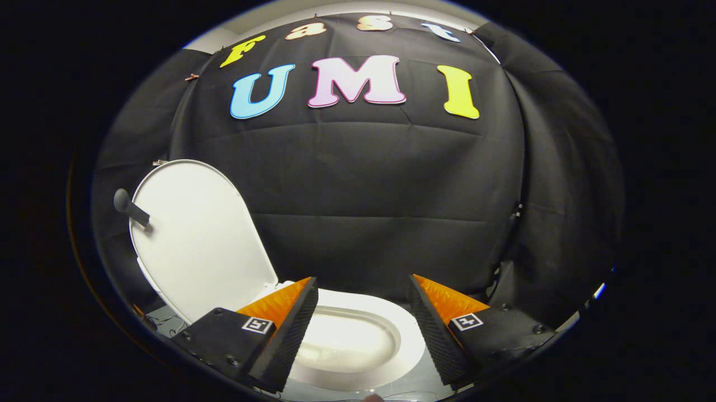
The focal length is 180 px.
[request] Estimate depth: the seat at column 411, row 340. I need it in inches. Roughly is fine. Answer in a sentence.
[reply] The estimated depth of the seat at column 411, row 340 from the camera is 11 inches.
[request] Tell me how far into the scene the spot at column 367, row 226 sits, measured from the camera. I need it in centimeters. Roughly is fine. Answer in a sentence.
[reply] Along the camera's viewing axis, the spot at column 367, row 226 is 67 centimeters out.
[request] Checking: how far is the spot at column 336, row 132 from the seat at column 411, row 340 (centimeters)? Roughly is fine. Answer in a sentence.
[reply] From the spot at column 336, row 132 to the seat at column 411, row 340 it is 73 centimeters.
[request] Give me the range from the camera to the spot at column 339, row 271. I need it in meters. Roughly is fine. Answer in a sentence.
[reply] Looking through the camera, the spot at column 339, row 271 is about 0.72 meters away.
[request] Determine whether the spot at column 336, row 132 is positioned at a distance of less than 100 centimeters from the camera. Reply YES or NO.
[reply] YES.
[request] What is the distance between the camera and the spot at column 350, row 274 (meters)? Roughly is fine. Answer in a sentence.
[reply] The range from the camera to the spot at column 350, row 274 is 0.73 meters.
